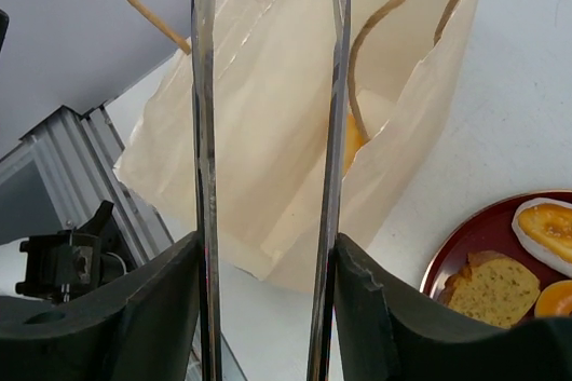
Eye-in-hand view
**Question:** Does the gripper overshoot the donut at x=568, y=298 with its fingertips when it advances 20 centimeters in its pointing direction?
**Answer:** yes

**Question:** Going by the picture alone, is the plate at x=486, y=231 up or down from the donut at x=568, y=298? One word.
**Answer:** up

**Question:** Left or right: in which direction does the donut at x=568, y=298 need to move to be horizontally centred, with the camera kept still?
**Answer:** left

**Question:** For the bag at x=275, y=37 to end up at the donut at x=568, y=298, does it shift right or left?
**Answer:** right

